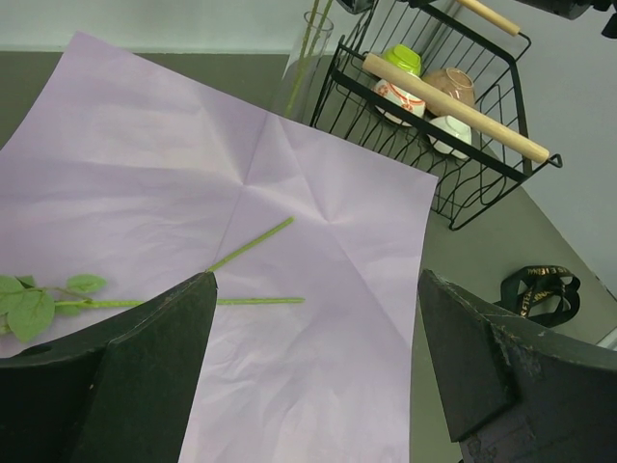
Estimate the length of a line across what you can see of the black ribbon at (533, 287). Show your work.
Real size ~ 12.4 cm
Opposite edges: (509, 277), (578, 307)
Size in pixels = sqrt((578 - 509)**2 + (307 - 277)**2) = 75 px
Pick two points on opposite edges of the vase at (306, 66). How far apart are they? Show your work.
Real size ~ 3.6 cm
Opposite edges: (288, 60), (317, 70)
Size in pixels = sqrt((317 - 288)**2 + (70 - 60)**2) = 31 px
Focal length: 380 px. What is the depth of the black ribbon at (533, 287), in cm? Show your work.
Depth = focal length * real size / size in pixels = 380 * 12.4 / 75 = 62.8 cm
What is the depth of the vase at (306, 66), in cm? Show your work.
Depth = focal length * real size / size in pixels = 380 * 3.6 / 31 = 44.1 cm
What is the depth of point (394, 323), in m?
0.487
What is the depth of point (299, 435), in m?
0.377
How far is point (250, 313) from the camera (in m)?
0.427
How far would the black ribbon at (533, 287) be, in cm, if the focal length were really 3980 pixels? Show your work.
Depth = focal length * real size / size in pixels = 3980 * 12.4 / 75 = 658.0 cm
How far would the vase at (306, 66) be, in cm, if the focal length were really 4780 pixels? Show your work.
Depth = focal length * real size / size in pixels = 4780 * 3.6 / 31 = 555.1 cm
